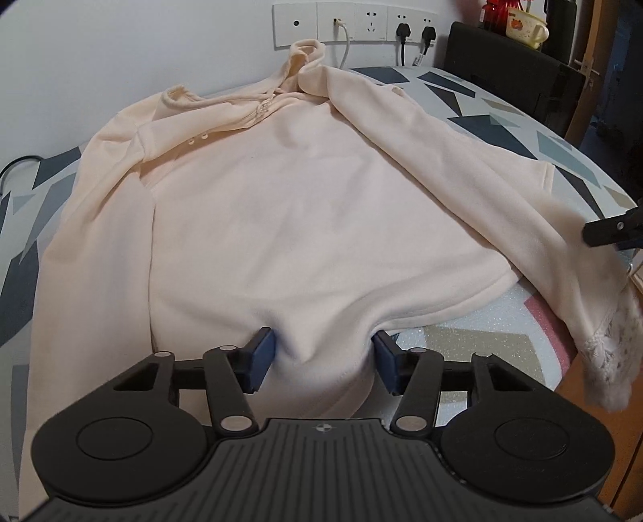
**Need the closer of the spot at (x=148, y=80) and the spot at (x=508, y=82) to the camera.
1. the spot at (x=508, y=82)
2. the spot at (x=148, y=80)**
2. the spot at (x=148, y=80)

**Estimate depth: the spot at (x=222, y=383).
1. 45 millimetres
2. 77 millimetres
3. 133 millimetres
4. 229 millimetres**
2. 77 millimetres

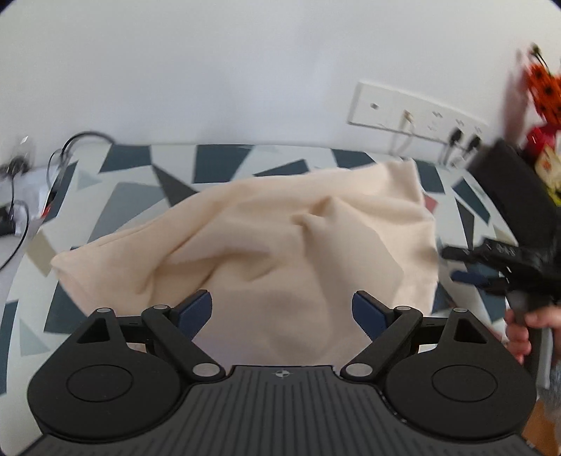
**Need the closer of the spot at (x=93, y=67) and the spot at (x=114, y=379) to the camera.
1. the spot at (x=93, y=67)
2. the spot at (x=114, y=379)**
2. the spot at (x=114, y=379)

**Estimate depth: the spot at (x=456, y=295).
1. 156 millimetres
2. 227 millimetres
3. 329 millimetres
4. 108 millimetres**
3. 329 millimetres

